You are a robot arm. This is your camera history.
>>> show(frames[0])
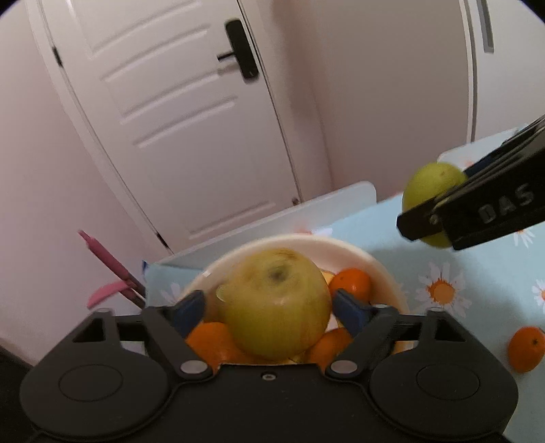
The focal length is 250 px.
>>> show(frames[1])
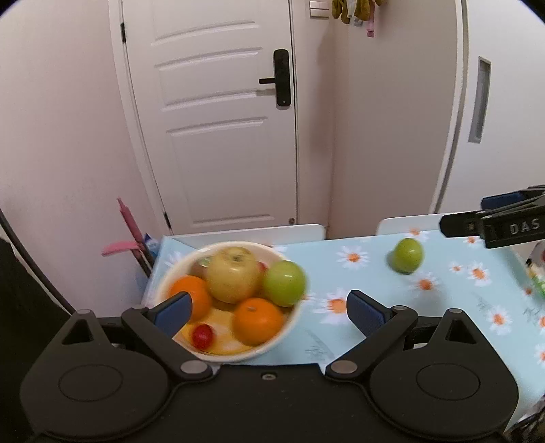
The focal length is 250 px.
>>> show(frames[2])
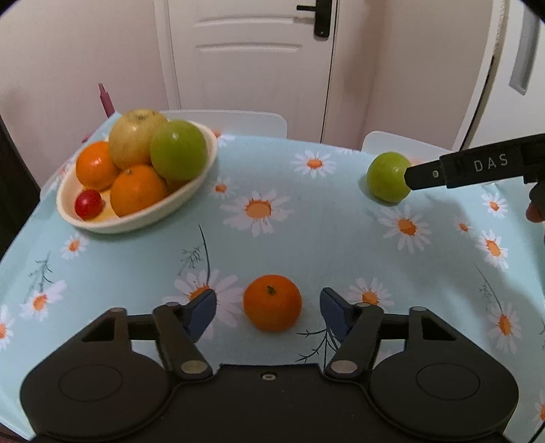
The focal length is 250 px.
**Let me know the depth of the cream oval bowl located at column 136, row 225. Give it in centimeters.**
20.2 cm

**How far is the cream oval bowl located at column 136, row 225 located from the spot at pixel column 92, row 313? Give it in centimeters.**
8.7 cm

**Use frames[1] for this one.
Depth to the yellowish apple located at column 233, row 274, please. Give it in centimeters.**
28.7 cm

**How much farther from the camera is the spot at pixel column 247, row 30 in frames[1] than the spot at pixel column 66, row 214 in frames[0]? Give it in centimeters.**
17.8 cm

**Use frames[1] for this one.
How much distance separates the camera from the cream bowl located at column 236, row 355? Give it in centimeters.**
25.1 cm

